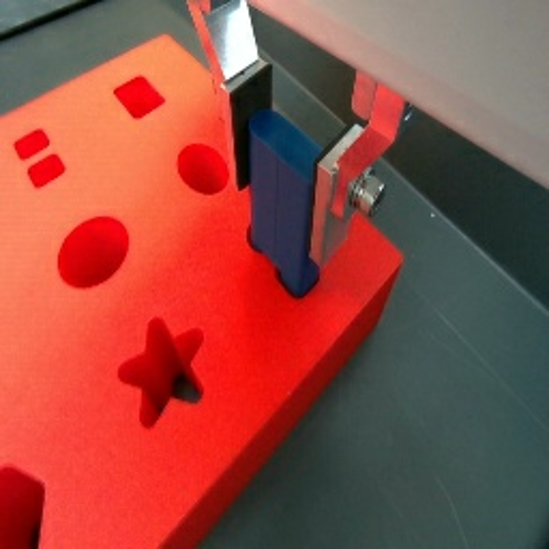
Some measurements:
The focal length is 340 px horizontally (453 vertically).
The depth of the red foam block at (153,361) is 15.5 cm.
